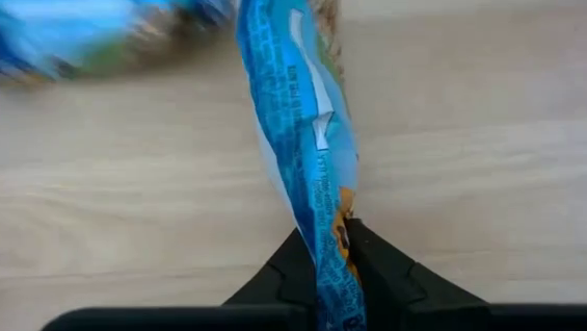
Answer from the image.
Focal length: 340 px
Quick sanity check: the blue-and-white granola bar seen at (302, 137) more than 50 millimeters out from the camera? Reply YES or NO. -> YES.
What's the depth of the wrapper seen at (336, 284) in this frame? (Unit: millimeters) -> Close to 71 millimeters.
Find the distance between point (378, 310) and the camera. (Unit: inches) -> Roughly 2.7 inches.
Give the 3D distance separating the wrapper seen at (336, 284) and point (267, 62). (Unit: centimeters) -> I'd say 5.1 centimeters.
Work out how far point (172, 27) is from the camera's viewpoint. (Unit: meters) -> Roughly 0.121 meters from the viewpoint.
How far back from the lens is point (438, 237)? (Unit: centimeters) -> It's roughly 12.9 centimeters from the lens.
